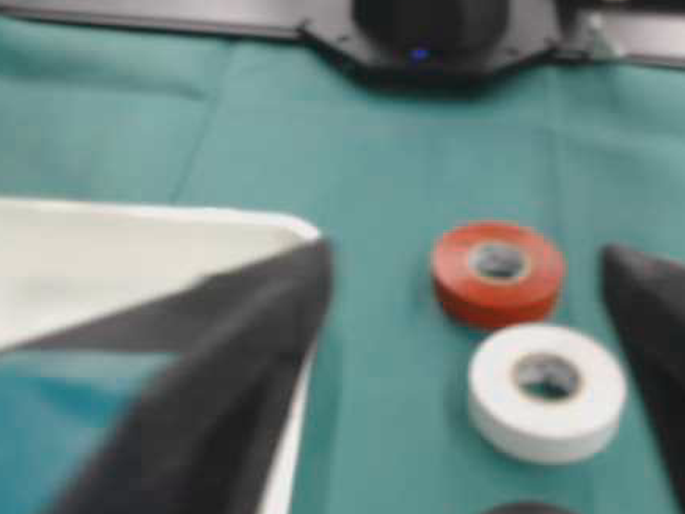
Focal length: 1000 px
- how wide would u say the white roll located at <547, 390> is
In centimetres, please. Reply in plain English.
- Edge to edge, the white roll located at <547, 390> spans 7.4 centimetres.
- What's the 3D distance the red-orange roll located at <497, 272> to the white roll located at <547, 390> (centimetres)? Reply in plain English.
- Measured point to point, the red-orange roll located at <497, 272> and the white roll located at <547, 390> are 8.1 centimetres apart.
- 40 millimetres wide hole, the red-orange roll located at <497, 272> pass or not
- No.
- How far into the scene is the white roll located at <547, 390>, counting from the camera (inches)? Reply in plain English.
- Along the camera's viewing axis, the white roll located at <547, 390> is 19.9 inches out.
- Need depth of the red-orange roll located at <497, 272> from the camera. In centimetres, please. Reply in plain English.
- From the viewpoint of this photo, the red-orange roll located at <497, 272> is 55.9 centimetres away.
